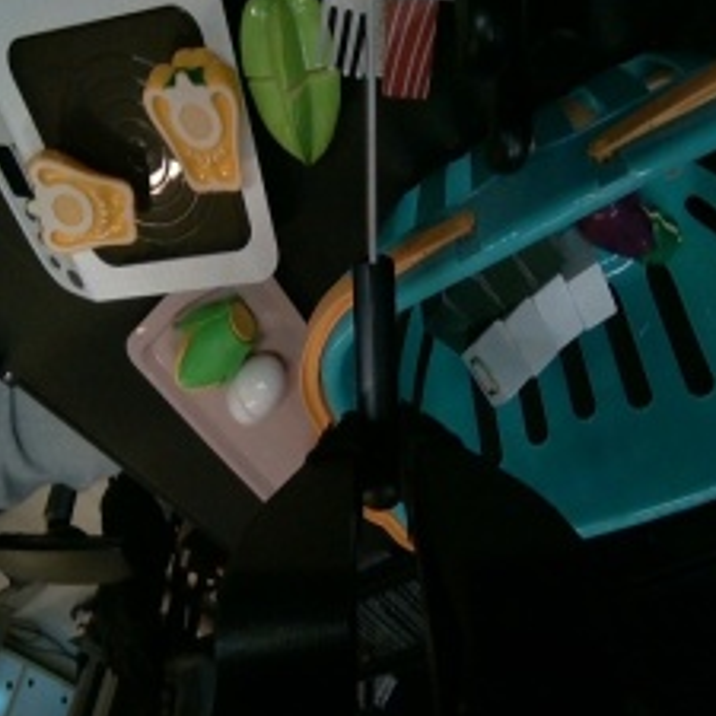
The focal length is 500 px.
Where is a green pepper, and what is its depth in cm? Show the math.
Position in the image: (294, 87)
Endpoints: (250, 83), (326, 62)
Apparent size = √((326 − 250)² + (83 − 62)²) = 79 px
Actual size ≈ 4.5 cm
Distance from the camera = focal length × actual size ÷ apparent size = 500 × 4.5 ÷ 79 = 28.5 cm
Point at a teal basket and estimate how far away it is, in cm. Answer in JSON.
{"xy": [653, 412], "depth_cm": 31.5}
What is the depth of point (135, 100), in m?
0.287
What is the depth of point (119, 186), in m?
0.300
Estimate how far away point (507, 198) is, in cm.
20.8
